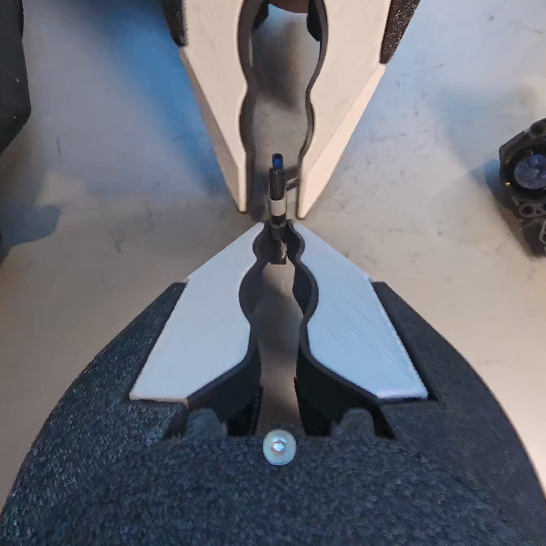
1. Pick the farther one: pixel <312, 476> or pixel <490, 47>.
pixel <490, 47>
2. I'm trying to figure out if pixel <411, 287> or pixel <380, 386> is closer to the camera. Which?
pixel <380, 386>
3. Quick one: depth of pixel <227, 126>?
109 mm
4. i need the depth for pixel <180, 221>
158 mm
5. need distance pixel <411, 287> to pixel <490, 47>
171 mm
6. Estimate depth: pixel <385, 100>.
172 mm
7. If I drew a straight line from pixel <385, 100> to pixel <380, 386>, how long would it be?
173 mm
